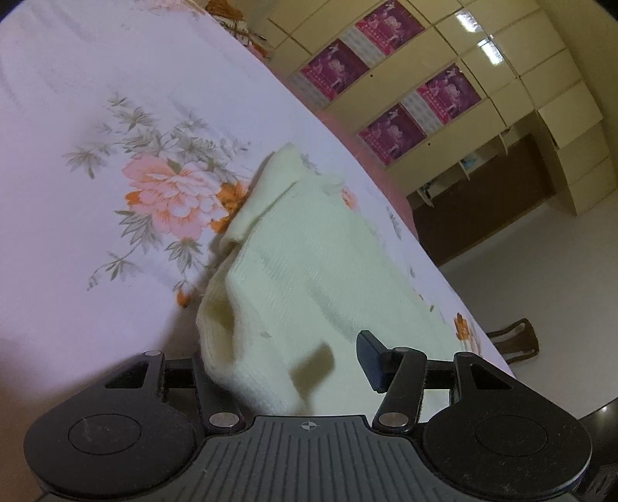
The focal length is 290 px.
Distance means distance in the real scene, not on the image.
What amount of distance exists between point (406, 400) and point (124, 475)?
0.235ft

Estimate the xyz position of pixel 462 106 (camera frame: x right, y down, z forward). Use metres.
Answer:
(1.294, -1.394, 1.937)

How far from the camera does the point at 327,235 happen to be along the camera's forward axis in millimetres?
216

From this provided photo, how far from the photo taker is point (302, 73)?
6.701 ft

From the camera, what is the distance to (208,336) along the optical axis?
9.8 centimetres

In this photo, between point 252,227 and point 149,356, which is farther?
point 252,227

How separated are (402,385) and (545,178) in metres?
3.75

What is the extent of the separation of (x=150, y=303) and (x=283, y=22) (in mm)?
2674

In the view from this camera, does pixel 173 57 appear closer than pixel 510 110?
Yes

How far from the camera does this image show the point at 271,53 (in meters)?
1.92

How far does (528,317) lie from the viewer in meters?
2.10

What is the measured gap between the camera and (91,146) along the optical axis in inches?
4.50

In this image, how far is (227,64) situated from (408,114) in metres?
2.30

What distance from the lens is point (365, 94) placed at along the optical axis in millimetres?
2065

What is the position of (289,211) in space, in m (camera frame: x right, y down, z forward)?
(-0.014, -0.040, 0.195)

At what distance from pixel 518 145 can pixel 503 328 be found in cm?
196.8

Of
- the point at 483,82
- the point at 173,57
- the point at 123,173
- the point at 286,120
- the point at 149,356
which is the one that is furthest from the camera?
the point at 483,82

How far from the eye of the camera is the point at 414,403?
6.9cm

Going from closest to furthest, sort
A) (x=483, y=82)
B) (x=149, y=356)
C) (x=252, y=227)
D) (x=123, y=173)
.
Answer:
1. (x=149, y=356)
2. (x=123, y=173)
3. (x=252, y=227)
4. (x=483, y=82)

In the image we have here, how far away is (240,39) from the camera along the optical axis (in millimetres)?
1324

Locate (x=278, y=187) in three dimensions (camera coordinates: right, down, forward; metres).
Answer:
(-0.024, -0.061, 0.209)

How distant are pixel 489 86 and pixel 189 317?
2.77 metres

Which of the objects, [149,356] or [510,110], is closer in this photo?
[149,356]
